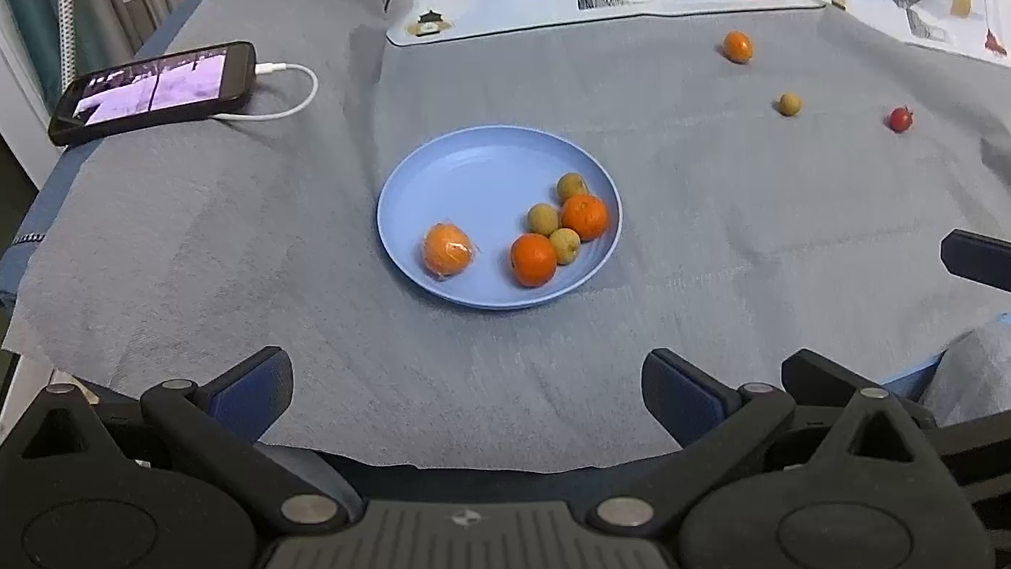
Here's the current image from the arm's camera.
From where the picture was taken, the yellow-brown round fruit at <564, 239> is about 16.2 inches away.
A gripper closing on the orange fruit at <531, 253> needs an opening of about 1.3 inches.
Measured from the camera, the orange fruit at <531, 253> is 15.4 inches away.
